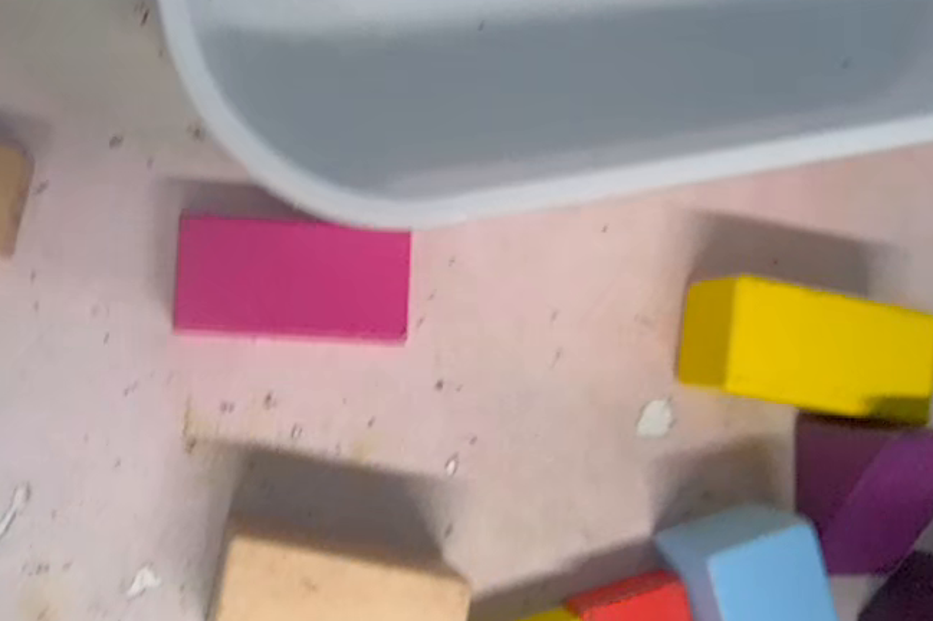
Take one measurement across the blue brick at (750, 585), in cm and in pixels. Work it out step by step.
Real span ≈ 3.5 cm
Edges: (691, 608), (822, 559)
Apparent span = √((822 − 691)² + (608 − 559)²) = 140 px
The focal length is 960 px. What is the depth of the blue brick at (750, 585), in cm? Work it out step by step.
Depth = focal length × real span ÷ apparent span = 960 × 3.5 ÷ 140 = 24.0 cm
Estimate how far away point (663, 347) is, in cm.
27.2
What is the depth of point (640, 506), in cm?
26.7
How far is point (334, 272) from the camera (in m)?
0.244
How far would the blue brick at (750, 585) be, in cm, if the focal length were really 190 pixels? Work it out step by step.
Depth = focal length × real span ÷ apparent span = 190 × 3.5 ÷ 140 = 4.8 cm
